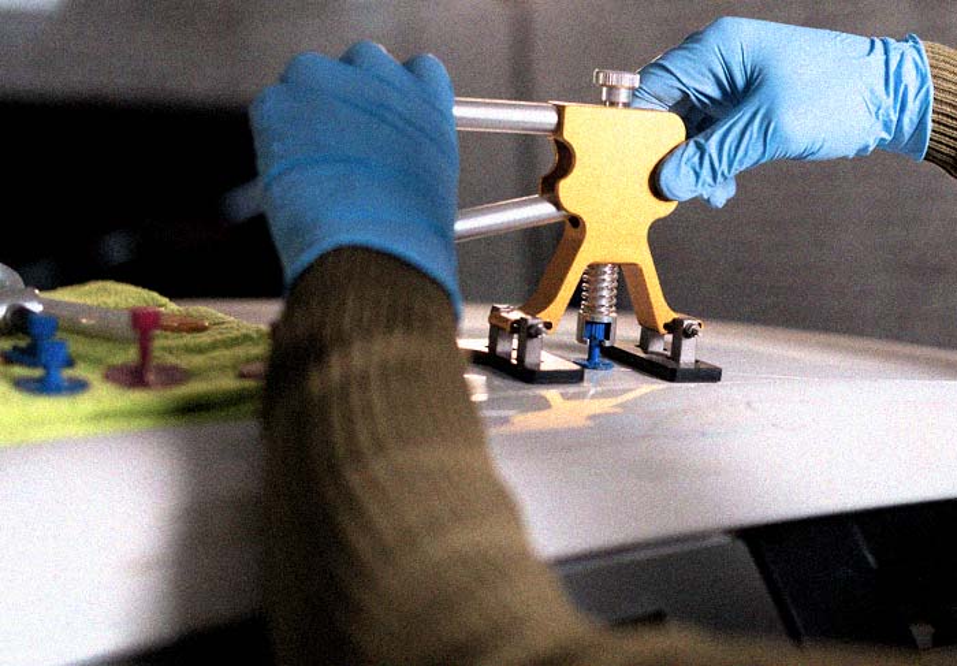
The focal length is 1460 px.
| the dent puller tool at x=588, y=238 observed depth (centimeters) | 75.6 |
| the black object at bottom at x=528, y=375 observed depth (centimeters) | 73.3 |
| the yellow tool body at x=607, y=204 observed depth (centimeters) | 75.6 |
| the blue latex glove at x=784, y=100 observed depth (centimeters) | 79.2 |
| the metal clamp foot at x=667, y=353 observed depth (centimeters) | 80.1 |
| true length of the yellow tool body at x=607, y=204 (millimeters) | 120 |
